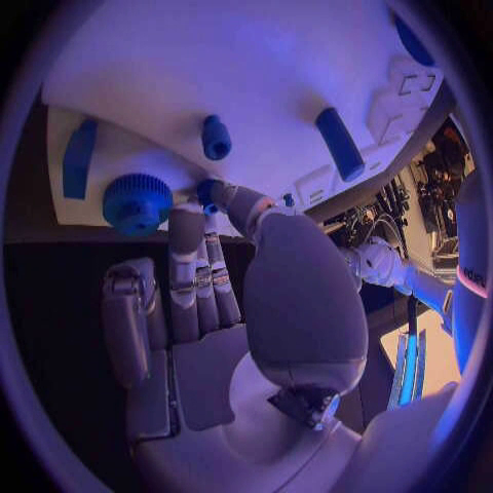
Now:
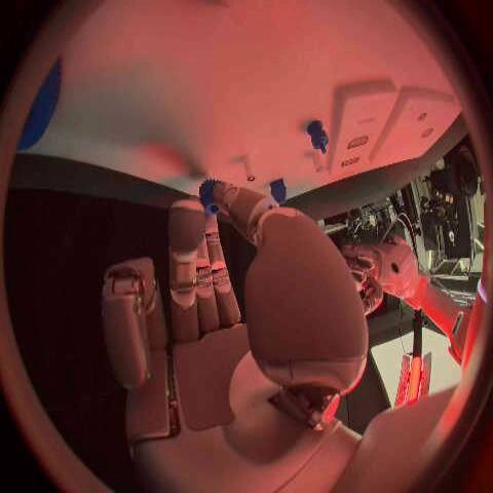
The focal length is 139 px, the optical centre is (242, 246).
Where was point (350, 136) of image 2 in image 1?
[309, 193]
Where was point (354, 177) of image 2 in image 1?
[328, 200]
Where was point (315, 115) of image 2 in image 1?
[285, 192]
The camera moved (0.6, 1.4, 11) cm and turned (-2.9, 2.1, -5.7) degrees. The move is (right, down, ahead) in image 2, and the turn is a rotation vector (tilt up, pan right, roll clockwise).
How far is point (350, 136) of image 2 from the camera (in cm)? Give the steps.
Same point in image 1: (309, 193)
Lens distortion: too large to triangulate
Depth ≈ 8.9 cm
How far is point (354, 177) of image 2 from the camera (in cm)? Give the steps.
Same point in image 1: (328, 200)
Lens distortion: too large to triangulate
Depth ≈ 19.0 cm
